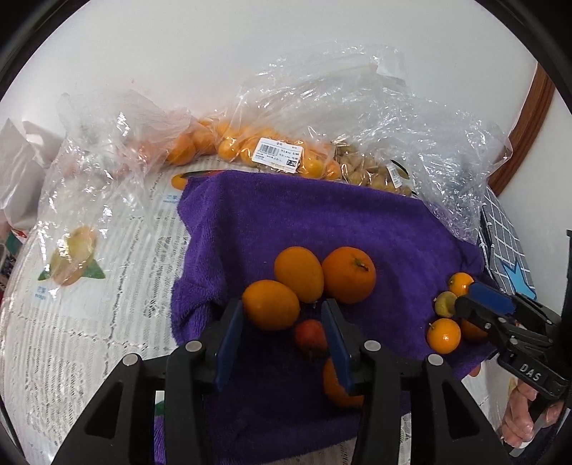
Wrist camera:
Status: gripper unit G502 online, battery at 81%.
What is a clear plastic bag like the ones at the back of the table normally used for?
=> It is normally used for holding and carrying things such as fruit.
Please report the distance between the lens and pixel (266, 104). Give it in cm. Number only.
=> 25.6
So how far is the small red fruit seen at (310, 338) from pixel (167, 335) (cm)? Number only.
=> 9.4
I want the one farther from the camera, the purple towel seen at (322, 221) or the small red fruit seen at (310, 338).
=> purple towel
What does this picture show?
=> It shows a gripper reaching toward orange and red fruit on a purple cloth, with bags of fruit behind it.
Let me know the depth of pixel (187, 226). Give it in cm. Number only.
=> 18.1
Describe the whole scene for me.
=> A purple cloth is spread over a table with a white patterned covering, and several round orange fruits and a smaller red one sit on it. Clear plastic bags, some with more fruit inside, lie behind the cloth. Dark gripper fingers reach in from the bottom, and another gripper and part of a hand are at the right.
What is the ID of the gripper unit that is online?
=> The gripper unit's ID is G502.
